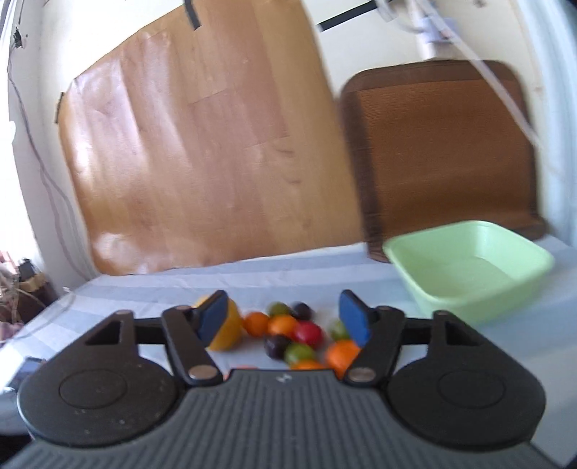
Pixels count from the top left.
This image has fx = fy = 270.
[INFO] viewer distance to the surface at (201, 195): 21.3 inches
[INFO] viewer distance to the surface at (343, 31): 14.1 inches
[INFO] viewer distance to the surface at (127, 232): 25.1 inches
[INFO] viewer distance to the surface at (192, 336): 2.9 inches
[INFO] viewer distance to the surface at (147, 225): 24.1 inches
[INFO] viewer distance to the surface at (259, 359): 10.2 inches
